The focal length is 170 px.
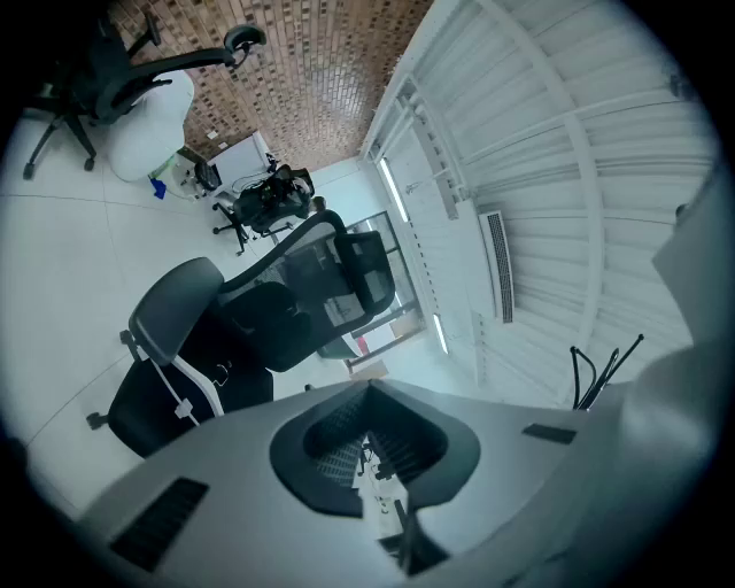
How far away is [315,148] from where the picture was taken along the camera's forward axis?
2.961 m

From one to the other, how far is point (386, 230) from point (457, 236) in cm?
275.5

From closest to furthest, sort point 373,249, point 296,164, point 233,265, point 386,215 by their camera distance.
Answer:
point 373,249, point 233,265, point 296,164, point 386,215

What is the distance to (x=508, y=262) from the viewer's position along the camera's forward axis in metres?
2.008

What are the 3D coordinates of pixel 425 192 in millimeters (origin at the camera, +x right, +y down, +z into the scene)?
(1253, -2121, 3418)

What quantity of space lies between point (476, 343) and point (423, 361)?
2.440 metres

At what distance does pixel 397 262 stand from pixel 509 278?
3620 mm

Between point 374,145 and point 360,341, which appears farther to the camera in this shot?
point 360,341

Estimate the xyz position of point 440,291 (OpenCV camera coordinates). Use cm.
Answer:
(208.2, 6.6, 479.1)

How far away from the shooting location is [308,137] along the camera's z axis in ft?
8.103

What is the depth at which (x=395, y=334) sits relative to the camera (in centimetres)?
615.5

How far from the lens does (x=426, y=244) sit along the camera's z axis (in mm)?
4443

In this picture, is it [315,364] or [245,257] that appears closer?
[245,257]

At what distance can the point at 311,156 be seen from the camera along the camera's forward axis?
3.234 metres

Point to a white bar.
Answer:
(176, 394)

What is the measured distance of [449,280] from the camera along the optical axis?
414.6cm

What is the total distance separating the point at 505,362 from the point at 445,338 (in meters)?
1.940

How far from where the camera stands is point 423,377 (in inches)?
211.37
